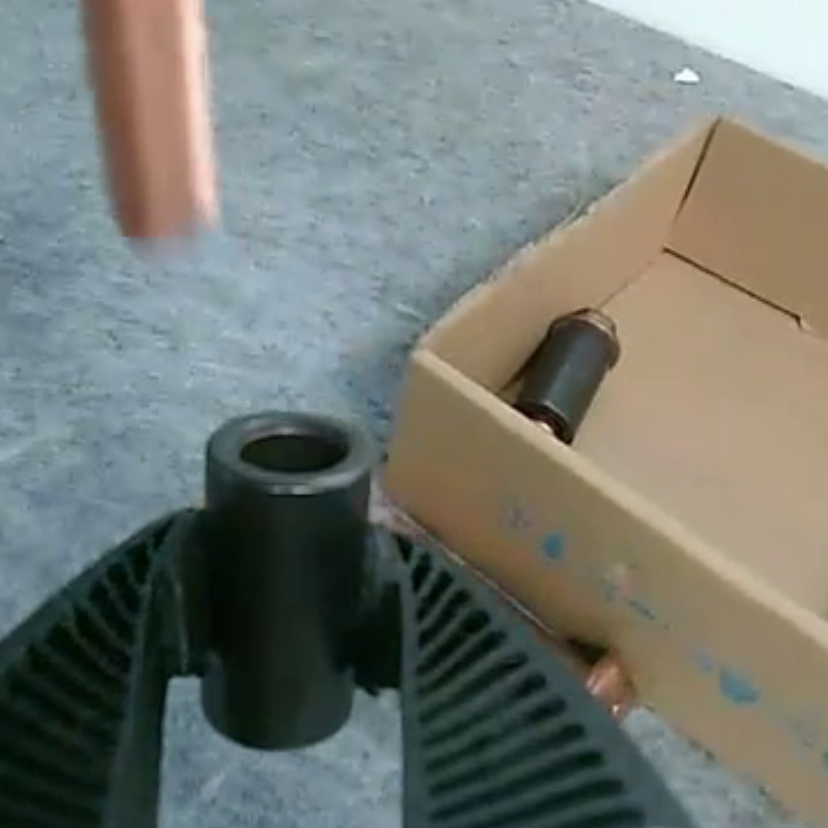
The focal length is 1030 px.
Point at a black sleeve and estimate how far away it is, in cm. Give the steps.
Position in the image: (288, 566)
Edges: (289, 412), (289, 748)
Span in pixels = 748 - 412 = 336 px
Physical span ≈ 3.8 cm
Depth = focal length × physical span / span in pixels = 1030 × 3.8 / 336 = 11.6 cm
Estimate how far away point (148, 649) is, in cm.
9.9
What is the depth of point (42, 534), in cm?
24.6
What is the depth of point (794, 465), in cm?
28.4
